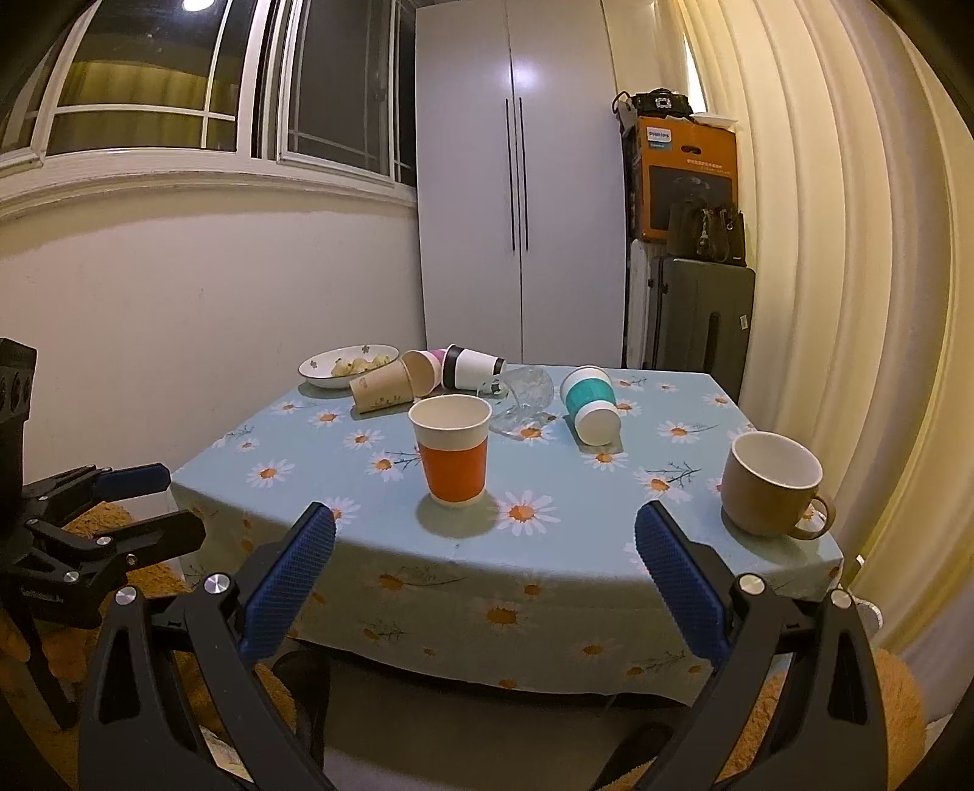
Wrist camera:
If one arm comes in from the left edge of the photo and another from the right, which arm is farther from the tan mug at x=762, y=506, right or left?
A: right B: left
Answer:
B: left
Which direction, left or right as seen in the image, should the orange cup at x=441, y=451 be nudged to get it farther from the tan mug at x=762, y=506?
A: right B: left
Answer:
B: left
With equal real widths, which would appear narrower in the image: the brown paper cup at x=380, y=388 or the orange cup at x=441, y=451?
A: the brown paper cup B: the orange cup
Answer:
A: the brown paper cup
